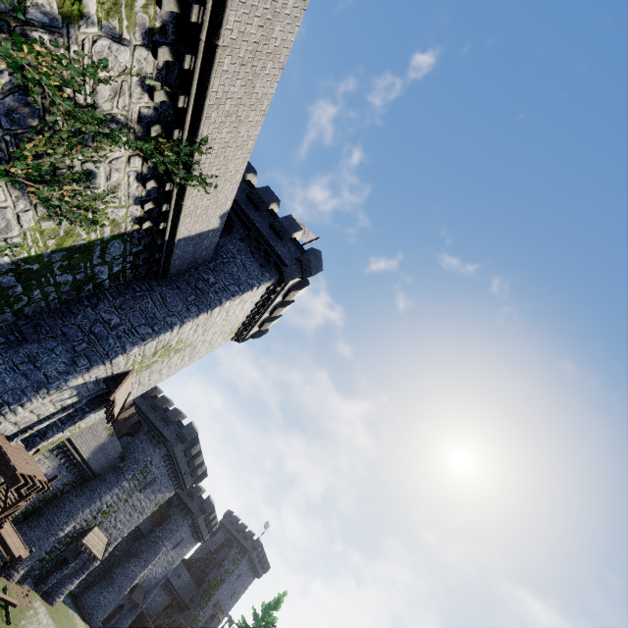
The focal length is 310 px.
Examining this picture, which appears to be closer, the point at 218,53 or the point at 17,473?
the point at 218,53

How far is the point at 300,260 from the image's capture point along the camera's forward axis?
19.5m

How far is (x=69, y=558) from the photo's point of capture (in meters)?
30.1

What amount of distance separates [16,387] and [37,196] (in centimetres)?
682

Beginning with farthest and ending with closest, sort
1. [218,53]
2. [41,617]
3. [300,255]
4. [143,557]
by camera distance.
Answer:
[143,557] → [41,617] → [300,255] → [218,53]

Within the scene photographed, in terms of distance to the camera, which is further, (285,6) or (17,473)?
(17,473)

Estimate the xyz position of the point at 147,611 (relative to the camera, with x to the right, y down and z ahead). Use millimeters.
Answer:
(-26650, 47718, 50312)

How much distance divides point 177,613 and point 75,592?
2233 cm

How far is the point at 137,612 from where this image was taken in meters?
44.3

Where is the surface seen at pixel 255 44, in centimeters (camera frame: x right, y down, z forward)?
(-153, -707, 824)

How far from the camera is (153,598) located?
1983 inches

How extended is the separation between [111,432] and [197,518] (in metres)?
27.8

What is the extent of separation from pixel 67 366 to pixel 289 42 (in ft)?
44.0

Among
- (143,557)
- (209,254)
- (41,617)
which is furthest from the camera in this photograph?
(143,557)

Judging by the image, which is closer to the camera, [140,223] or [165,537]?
[140,223]

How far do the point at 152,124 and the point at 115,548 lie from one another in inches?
2015

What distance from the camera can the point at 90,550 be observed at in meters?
30.2

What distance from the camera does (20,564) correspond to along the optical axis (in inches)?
987

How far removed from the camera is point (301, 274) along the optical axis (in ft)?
65.5

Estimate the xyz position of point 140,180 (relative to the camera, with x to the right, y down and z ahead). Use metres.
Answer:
(-5.60, -4.33, 10.15)

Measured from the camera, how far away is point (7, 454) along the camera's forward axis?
36.0 ft

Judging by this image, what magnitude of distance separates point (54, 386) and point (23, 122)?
903 cm

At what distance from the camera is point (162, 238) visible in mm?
12883
